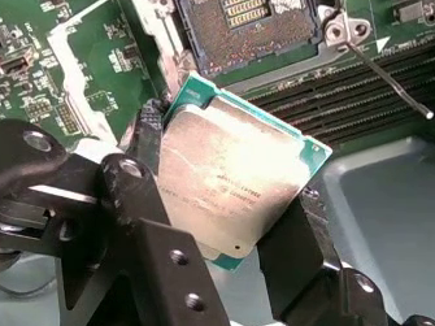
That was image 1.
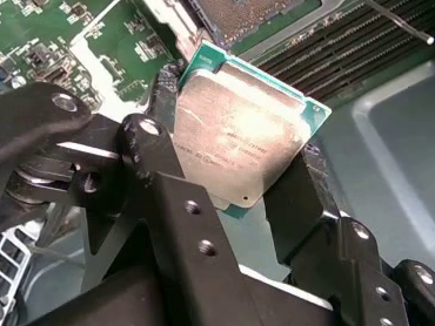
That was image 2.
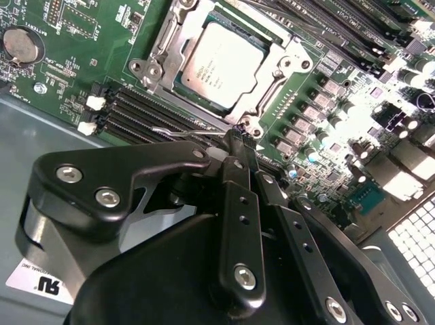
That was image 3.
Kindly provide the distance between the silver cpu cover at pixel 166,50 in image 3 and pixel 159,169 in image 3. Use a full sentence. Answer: Pixel 159,169 in image 3 lies at a distance from the silver cpu cover at pixel 166,50 in image 3 of about 10.0 centimeters.
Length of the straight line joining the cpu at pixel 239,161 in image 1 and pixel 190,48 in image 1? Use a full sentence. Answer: Going straight from the cpu at pixel 239,161 in image 1 to pixel 190,48 in image 1 covers 11.3 centimeters.
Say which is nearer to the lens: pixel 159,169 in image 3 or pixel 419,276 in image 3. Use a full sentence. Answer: Between pixel 419,276 in image 3 and pixel 159,169 in image 3, the nearer to the camera turns out to be pixel 159,169 in image 3.
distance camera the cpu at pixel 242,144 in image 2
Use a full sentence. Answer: The camera depth at the cpu at pixel 242,144 in image 2 is 14.6 centimeters.
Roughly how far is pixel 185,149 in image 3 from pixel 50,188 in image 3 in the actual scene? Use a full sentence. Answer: The Euclidean distance from pixel 185,149 in image 3 to pixel 50,188 in image 3 measures 5.4 centimeters.
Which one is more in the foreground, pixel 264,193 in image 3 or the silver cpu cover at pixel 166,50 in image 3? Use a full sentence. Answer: Measured from the camera, the closer of pixel 264,193 in image 3 and the silver cpu cover at pixel 166,50 in image 3 is pixel 264,193 in image 3.
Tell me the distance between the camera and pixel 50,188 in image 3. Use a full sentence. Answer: The z-distance from the camera to pixel 50,188 in image 3 is 6.6 centimeters.
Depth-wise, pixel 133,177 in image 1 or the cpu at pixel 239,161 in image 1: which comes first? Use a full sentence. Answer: For pixel 133,177 in image 1 versus the cpu at pixel 239,161 in image 1, closer to the camera is pixel 133,177 in image 1.
